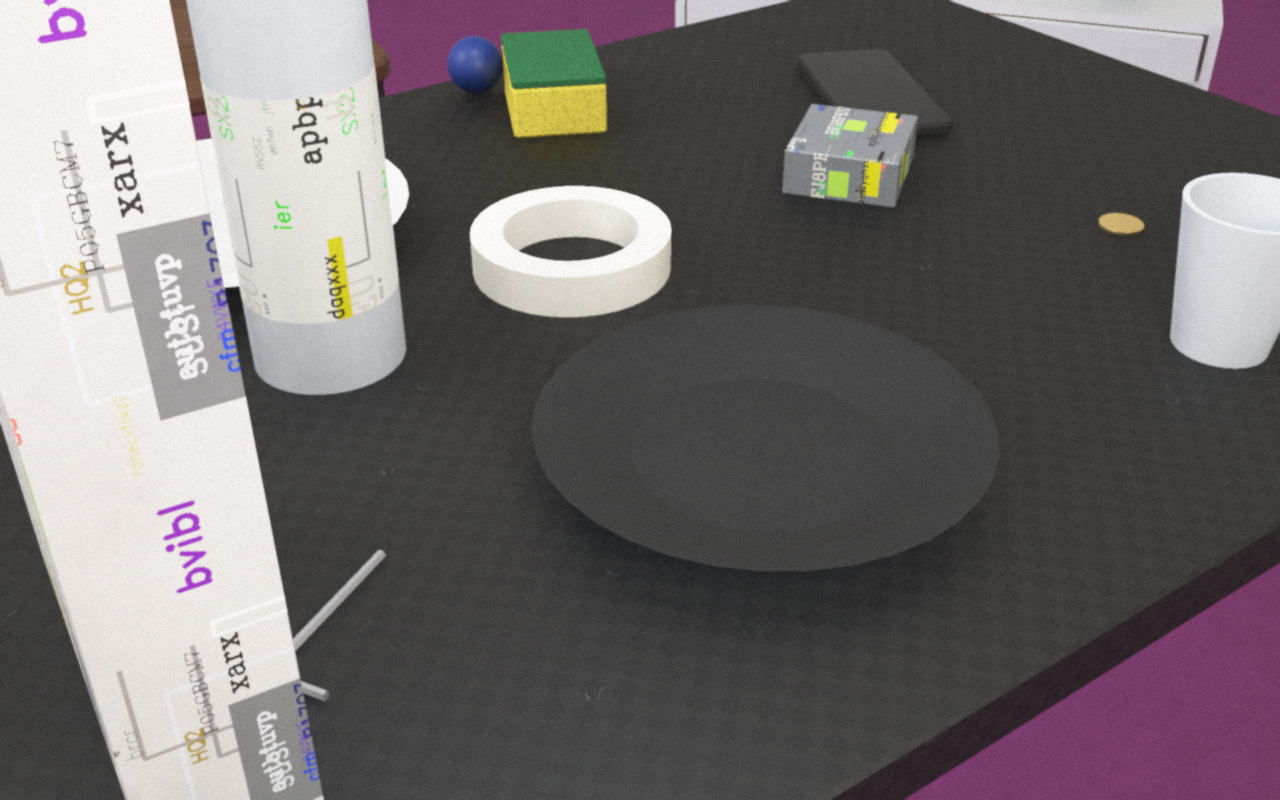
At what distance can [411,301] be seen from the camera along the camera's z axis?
0.743 m

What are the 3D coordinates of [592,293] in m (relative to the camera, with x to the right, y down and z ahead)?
(-0.025, -0.056, 0.723)

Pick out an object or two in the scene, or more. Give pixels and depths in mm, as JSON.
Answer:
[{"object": "ball", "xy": [475, 64], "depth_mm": 969}, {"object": "phone", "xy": [873, 86], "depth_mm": 984}]

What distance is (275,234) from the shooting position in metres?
0.620

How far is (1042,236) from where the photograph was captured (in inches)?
31.73

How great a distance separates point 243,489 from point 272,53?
265 mm

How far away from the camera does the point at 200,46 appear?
0.586 metres

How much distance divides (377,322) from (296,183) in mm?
85

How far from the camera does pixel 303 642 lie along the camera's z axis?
0.523 metres

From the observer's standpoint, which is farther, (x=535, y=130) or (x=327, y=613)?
(x=535, y=130)

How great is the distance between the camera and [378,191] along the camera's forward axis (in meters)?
0.636

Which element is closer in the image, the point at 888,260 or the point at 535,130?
the point at 888,260

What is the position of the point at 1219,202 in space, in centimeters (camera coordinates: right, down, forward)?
(29.2, -10.0, 69.3)

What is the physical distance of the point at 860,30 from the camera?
1.109 m

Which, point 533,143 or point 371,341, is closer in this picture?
point 371,341

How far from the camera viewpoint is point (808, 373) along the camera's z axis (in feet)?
2.199

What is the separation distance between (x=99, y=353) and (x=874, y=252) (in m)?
0.533

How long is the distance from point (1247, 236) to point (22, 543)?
1.840ft
